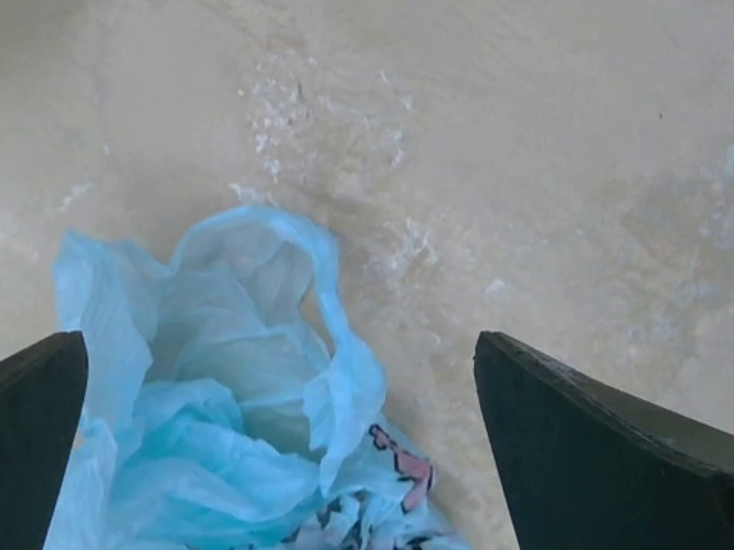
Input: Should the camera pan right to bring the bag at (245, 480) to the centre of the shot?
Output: No.
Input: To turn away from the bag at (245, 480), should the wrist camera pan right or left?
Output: Right.
